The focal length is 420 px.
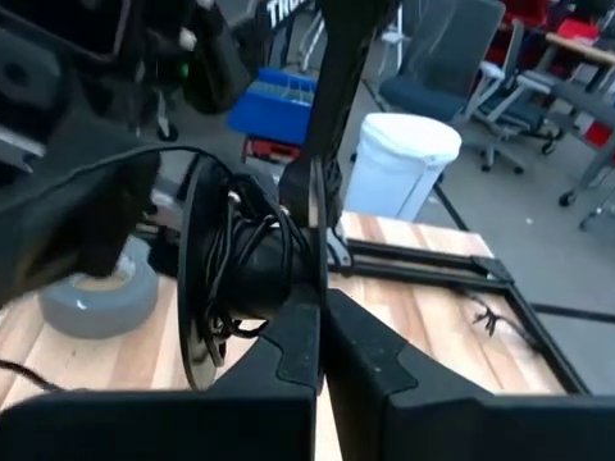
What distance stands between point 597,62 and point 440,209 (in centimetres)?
204.7

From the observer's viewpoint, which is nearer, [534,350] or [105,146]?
[105,146]

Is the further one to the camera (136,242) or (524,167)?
(524,167)

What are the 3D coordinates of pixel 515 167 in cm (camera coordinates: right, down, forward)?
(175.2, -53.5, 360.3)

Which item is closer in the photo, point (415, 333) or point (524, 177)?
point (415, 333)

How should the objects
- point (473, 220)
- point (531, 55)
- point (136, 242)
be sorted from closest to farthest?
point (136, 242) < point (473, 220) < point (531, 55)

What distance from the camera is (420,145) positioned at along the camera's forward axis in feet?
5.678

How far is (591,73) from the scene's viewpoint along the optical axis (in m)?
3.526

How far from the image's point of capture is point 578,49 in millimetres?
3327

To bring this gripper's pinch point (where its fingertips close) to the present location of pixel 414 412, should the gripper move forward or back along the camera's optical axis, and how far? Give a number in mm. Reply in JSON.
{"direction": "back", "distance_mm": 57}

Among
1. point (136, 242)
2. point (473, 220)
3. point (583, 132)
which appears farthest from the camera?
point (583, 132)

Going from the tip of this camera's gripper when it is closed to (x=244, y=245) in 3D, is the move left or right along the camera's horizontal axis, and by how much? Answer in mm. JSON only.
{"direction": "left", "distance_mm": 22}

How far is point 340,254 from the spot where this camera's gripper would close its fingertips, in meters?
0.532

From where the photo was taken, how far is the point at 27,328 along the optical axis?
1.434ft

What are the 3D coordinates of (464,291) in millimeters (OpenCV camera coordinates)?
(256, 100, 694)

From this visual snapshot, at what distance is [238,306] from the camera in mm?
121

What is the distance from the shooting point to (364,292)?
0.637 metres

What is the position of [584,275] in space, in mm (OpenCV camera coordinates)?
(1597, 263, 2478)

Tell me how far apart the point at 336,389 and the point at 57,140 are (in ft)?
0.339

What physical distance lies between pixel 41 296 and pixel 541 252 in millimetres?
2717

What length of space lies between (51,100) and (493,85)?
10.373 ft

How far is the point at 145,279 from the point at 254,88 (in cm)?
166.6

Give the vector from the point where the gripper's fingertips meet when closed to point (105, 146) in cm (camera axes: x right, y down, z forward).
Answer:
(-6.4, -4.4, 1.1)

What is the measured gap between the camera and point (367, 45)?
467 mm

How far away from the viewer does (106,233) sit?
0.135 metres

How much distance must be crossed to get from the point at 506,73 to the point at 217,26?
362.5 centimetres

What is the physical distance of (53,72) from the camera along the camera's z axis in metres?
0.130
